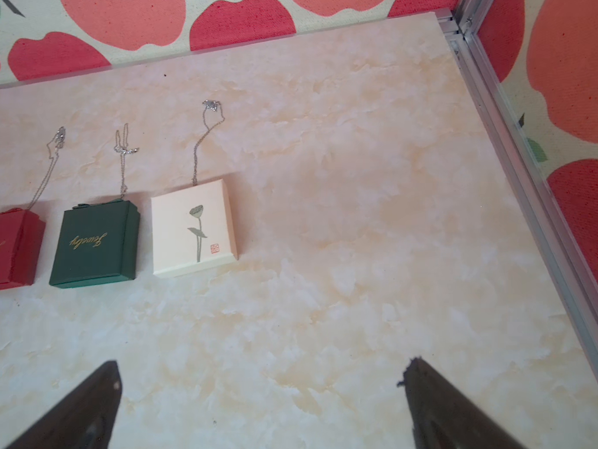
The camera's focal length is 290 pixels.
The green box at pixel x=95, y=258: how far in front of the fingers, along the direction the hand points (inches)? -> 8.0 in
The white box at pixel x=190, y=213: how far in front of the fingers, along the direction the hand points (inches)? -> 9.1 in
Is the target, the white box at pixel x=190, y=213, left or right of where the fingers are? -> left
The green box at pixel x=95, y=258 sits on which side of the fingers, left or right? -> left
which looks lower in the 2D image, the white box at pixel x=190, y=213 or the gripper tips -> the gripper tips
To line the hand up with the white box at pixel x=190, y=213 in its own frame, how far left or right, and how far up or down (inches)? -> left: 3.2 in; down: 2.3 in
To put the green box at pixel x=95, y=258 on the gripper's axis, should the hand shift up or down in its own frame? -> down
